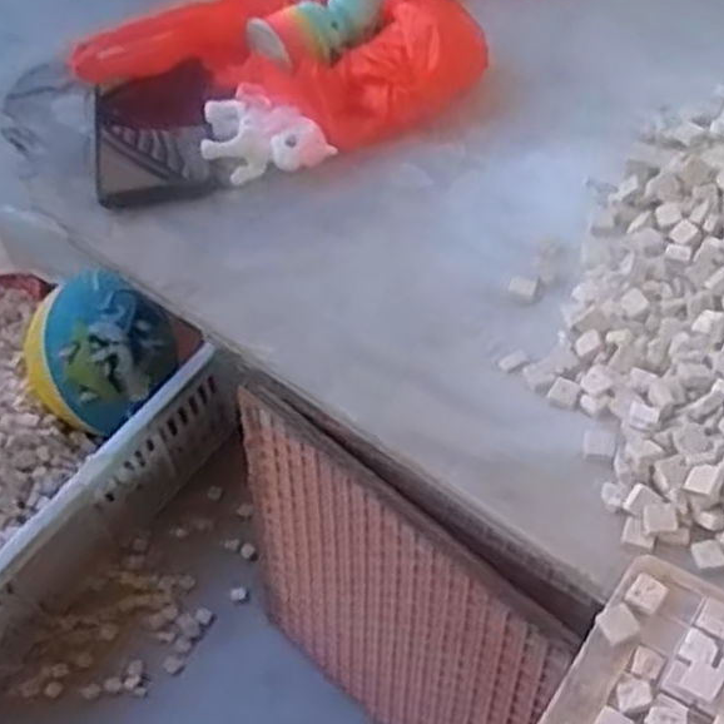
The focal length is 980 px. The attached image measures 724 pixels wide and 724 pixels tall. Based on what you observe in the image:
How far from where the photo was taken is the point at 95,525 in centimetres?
105.2

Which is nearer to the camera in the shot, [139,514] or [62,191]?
[62,191]

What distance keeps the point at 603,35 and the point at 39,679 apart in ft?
2.680

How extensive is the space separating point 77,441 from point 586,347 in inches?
28.07

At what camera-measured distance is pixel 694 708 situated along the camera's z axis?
0.409m

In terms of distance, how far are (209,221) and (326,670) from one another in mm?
502

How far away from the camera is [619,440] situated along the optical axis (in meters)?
0.507

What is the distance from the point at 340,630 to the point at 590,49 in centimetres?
54.9

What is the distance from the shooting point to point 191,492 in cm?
112.5

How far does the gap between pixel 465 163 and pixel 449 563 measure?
0.281m

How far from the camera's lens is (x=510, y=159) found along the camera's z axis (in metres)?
0.686

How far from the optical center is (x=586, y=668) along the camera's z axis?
43.1 cm

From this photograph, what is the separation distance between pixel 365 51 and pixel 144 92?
0.185 metres

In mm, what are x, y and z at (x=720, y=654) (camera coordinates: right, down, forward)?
(162, 132, 419)

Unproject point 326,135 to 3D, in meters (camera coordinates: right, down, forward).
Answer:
(-0.022, -0.155, 0.697)

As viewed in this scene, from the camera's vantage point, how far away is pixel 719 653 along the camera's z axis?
1.377 feet

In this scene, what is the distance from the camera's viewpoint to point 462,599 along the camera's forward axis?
684 mm

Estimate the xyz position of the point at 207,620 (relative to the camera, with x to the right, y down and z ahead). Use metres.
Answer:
(-0.160, 0.275, 1.033)

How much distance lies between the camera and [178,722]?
966 millimetres
